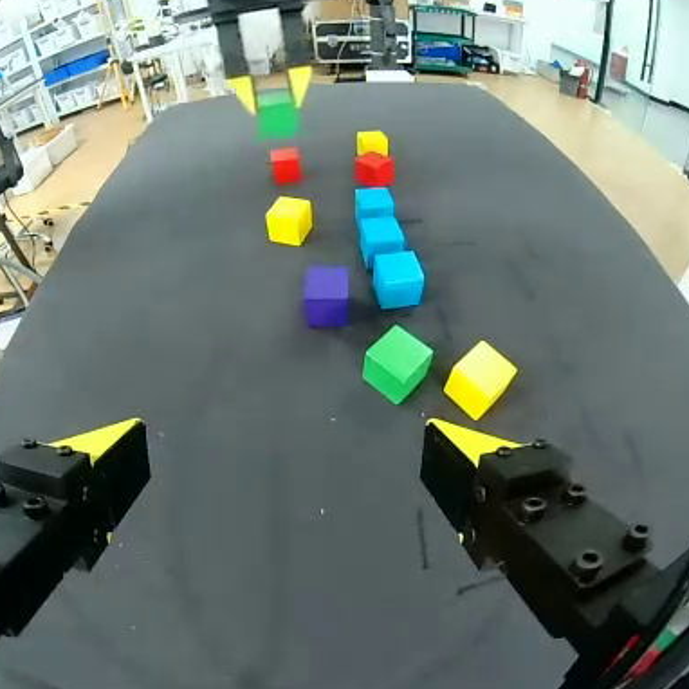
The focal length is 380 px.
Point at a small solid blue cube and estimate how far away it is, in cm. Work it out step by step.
Position in the image: (397, 282)
Edge pixels: (395, 252), (402, 308)
Size in pixels = √((402 − 395)² + (308 − 252)²) = 56 px
Real size ≈ 4.1 cm
Depth = focal length × real size / size in pixels = 380 × 4.1 / 56 = 27.8 cm
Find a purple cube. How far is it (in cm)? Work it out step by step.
Position in the image: (325, 287)
Edge pixels: (326, 266), (326, 327)
Size in pixels = 327 − 266 = 61 px
Real size ≈ 4.3 cm
Depth = focal length × real size / size in pixels = 380 × 4.3 / 61 = 26.8 cm
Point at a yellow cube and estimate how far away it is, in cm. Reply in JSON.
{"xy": [480, 376], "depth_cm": 19.6}
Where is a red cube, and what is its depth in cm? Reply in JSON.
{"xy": [372, 168], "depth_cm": 37.9}
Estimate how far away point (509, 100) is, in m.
2.776
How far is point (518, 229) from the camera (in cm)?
32.9
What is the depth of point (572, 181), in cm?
39.0
